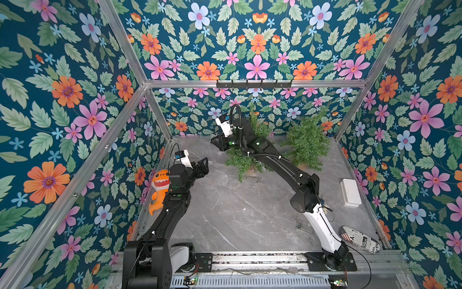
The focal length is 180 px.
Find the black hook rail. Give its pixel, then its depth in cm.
(219, 85), 93.3 cm
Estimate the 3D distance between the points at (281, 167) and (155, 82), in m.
0.821
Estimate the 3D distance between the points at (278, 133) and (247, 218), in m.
0.638
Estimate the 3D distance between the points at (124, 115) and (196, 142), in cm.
48.4
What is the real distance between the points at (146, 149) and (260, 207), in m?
0.726
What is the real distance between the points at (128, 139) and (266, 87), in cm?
74.8
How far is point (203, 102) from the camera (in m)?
1.059
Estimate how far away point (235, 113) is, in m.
1.121
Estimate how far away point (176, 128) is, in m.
1.217
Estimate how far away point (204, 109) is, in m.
1.091
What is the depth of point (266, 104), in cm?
106.9
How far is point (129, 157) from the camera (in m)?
0.872
